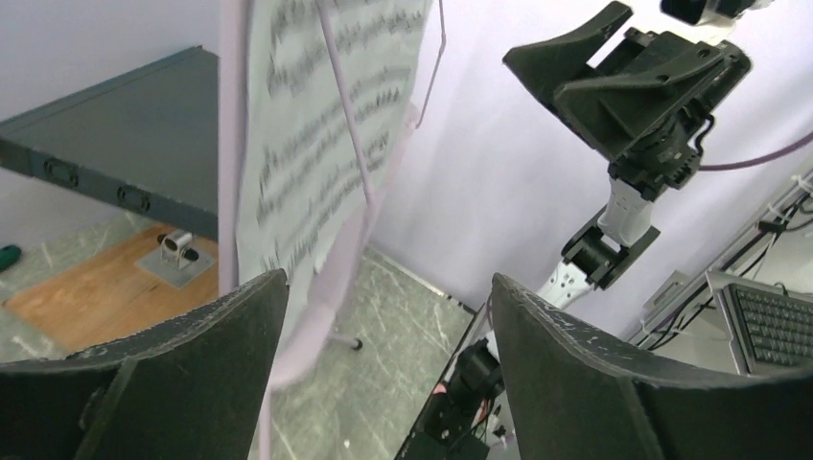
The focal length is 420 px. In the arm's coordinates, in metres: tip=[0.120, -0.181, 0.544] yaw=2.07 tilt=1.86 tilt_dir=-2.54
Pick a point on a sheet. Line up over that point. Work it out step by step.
Sheet: at (300, 192)
Spot straight below the gripper: below the picture
Error right in the picture: about -0.042 m
Error up in the picture: about 0.053 m
Picture right, in the arm's axes = (cos(yaw), sin(yaw)) = (cos(2.07), sin(2.07)) = (-0.479, 0.878)
Picture up, in the arm's axes = (-sin(yaw), cos(yaw)) = (-0.878, -0.479)
Move = error right * picture right + error up * picture up = -0.042 * (-0.479, 0.878) + 0.053 * (-0.878, -0.479) = (-0.026, -0.062) m
Target = tip + move = (0.120, -0.181) + (-0.026, -0.062) = (0.094, -0.243) m
Distance to move = sqrt((-0.026)^2 + (-0.062)^2) = 0.067 m
Lined up before the move (within 0.02 m)? 0.067 >= 0.02, so no
